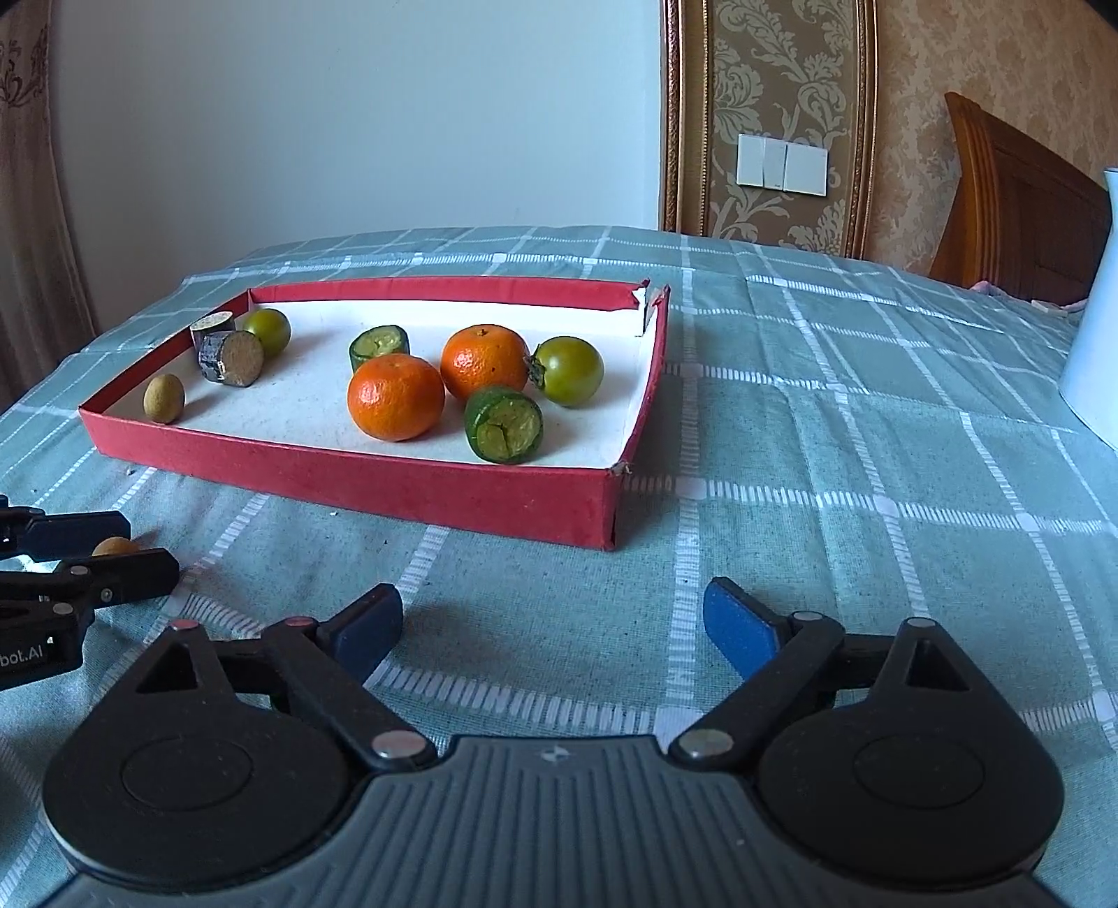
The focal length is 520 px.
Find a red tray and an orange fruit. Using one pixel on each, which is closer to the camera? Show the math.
Red tray: pixel (297, 449), depth ≈ 17.6 cm
Orange fruit: pixel (397, 395), depth ≈ 21.3 cm
Comparison: 17.6 < 21.3
Closer to the camera: red tray
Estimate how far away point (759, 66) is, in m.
0.60
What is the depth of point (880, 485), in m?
0.20
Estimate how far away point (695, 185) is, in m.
0.72
